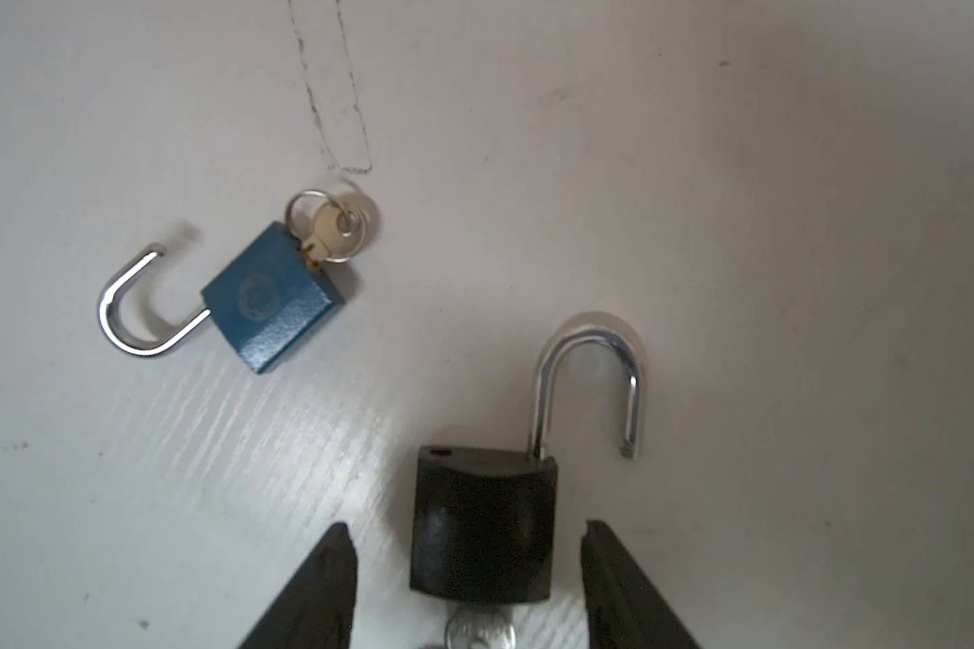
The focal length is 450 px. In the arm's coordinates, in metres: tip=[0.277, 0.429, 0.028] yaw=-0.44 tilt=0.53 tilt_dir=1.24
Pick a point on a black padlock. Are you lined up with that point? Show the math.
Black padlock: pixel (484, 520)
Where the gripper would land: (465, 534)
Gap right in the picture ~ 0.004 m
Gap up in the picture ~ 0.003 m
Picture right, in the arm's axes = (cos(yaw), sin(yaw)) = (cos(-0.44), sin(-0.44)) = (0.905, -0.426)
Picture up, in the arm's axes = (-sin(yaw), cos(yaw)) = (0.426, 0.905)
Move = gap right * picture right + gap up * picture up = 0.004 * (0.905, -0.426) + 0.003 * (0.426, 0.905) = (0.005, 0.001) m
Target = tip + move = (0.277, 0.429) + (0.005, 0.001) = (0.282, 0.430) m
Length of the move = sqrt(0.005**2 + 0.001**2) = 0.005 m
Lined up (within 0.02 m)? 0.005 < 0.02, so yes
